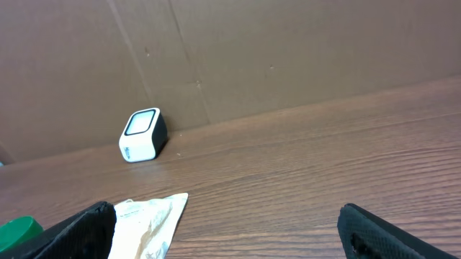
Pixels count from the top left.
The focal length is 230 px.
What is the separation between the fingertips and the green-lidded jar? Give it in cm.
34.2 centimetres.
